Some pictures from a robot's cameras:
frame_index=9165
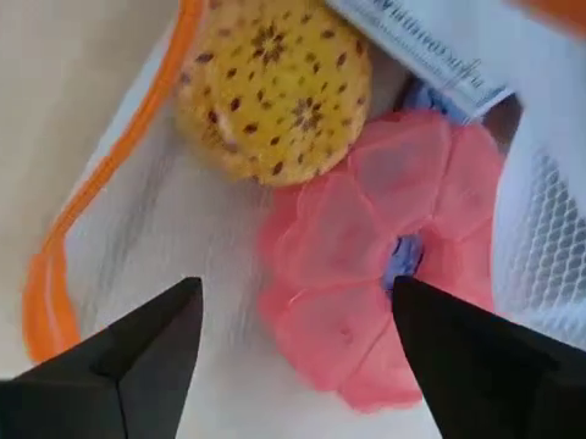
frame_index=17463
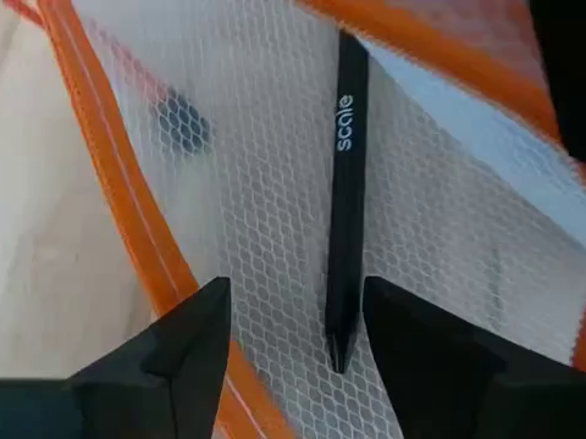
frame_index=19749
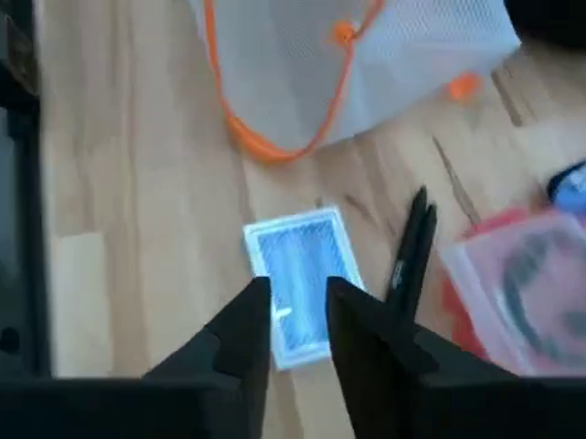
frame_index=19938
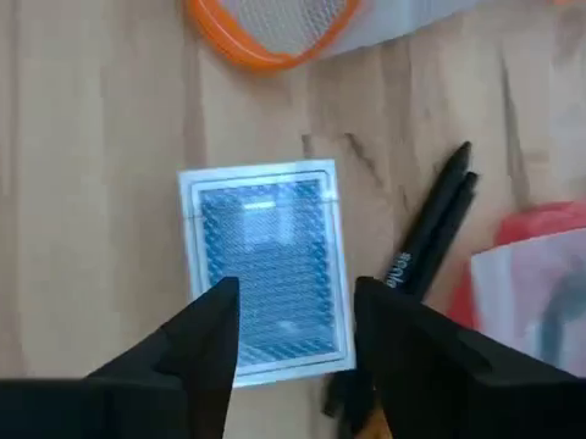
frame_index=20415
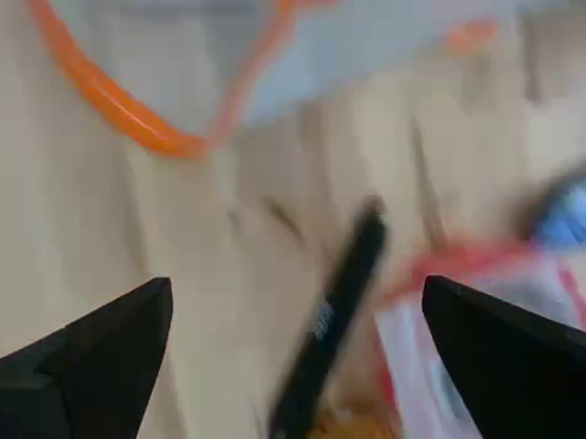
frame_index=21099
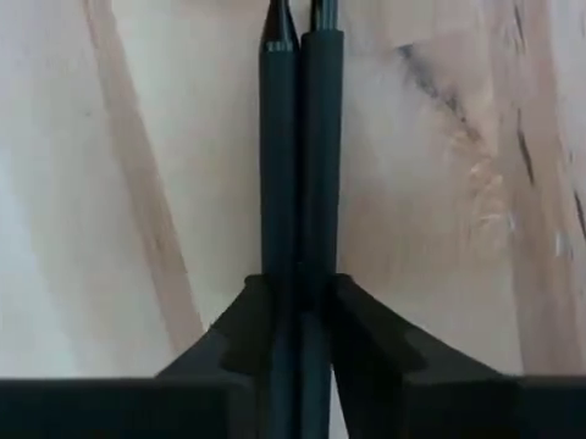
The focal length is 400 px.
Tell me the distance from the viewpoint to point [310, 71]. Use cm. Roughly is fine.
about 8 cm

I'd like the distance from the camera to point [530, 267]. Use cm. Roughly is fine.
about 10 cm

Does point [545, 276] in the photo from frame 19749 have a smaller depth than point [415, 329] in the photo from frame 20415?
no

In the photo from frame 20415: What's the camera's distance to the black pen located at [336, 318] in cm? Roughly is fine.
about 22 cm

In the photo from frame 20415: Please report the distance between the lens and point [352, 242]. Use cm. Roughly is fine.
about 22 cm

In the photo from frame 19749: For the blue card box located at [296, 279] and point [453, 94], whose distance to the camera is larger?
point [453, 94]

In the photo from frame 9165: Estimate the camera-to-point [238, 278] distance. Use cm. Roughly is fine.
about 16 cm

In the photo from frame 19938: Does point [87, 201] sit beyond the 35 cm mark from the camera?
no

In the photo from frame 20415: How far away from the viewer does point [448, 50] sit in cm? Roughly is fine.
about 22 cm

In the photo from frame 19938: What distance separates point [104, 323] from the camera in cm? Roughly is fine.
about 17 cm

